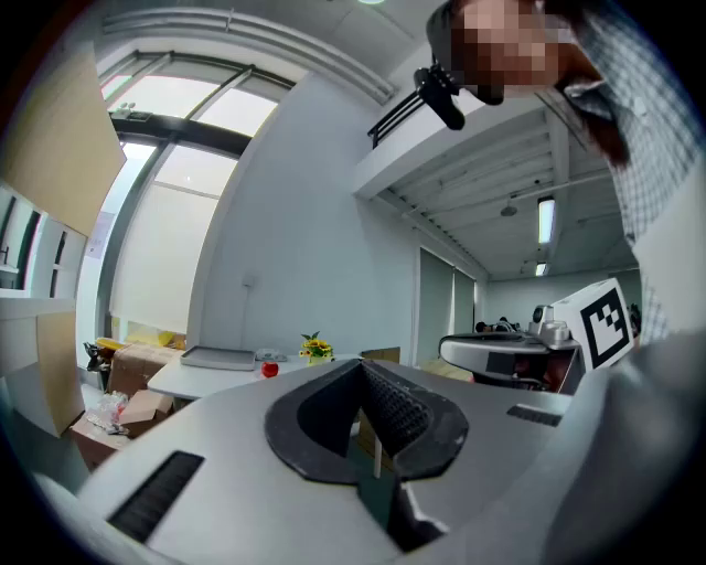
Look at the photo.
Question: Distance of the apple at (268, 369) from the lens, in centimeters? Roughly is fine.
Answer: 64 cm.

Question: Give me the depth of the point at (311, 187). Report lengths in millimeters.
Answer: 1423 mm.

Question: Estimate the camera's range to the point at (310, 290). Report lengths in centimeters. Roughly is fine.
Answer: 134 cm.

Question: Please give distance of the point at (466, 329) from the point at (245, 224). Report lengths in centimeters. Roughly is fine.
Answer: 484 cm.

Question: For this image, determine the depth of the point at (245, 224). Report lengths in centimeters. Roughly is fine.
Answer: 107 cm.

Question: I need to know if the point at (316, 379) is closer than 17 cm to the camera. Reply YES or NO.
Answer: YES.

